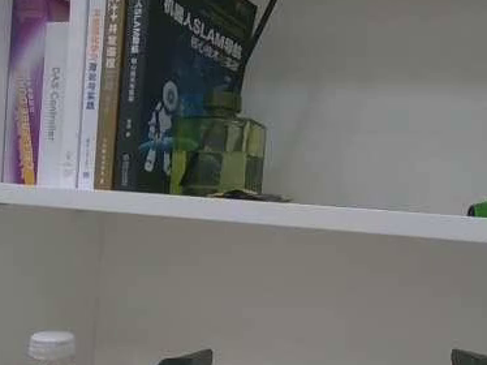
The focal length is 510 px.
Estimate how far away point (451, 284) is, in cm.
59.5
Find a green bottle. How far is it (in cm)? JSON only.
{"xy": [219, 144], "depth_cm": 52.7}
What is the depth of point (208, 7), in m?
0.561
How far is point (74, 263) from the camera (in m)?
0.648
